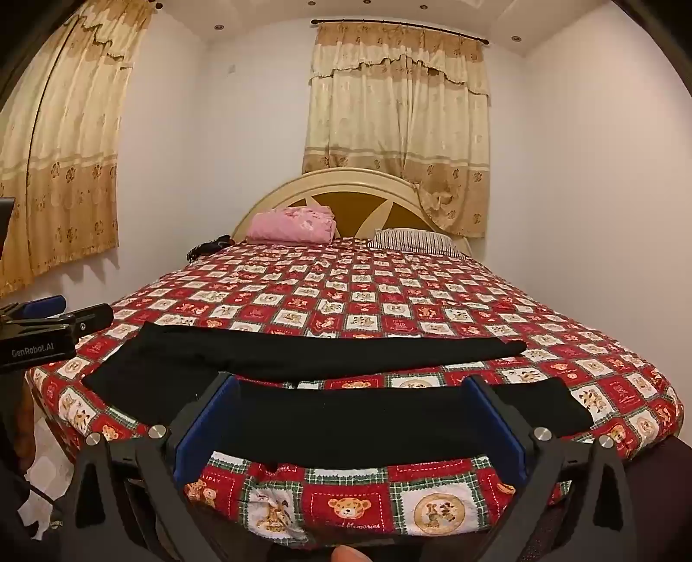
Which is farther from the spot the photo was taken from, the spot at pixel x=481, y=182 or the spot at pixel x=373, y=395?
Answer: The spot at pixel x=481, y=182, I'd say.
Which is farther from the spot the photo was taken from, the spot at pixel x=164, y=237 or the spot at pixel x=452, y=340?
Answer: The spot at pixel x=164, y=237, I'd say.
Which is farther from the spot the photo was taken from, the spot at pixel x=152, y=374 or the spot at pixel x=411, y=228?
Answer: The spot at pixel x=411, y=228, I'd say.
What's the distance from my viewpoint to the spot at pixel x=319, y=273 (mm)?
Answer: I'd estimate 1042 mm.
The spot at pixel x=152, y=374 from the spot at pixel x=411, y=228, distance (mm)?
Answer: Close to 1873 mm.
In the actual world, the spot at pixel x=481, y=182 is how far from the spot at pixel x=319, y=273 (mm)?
Answer: 1560 mm
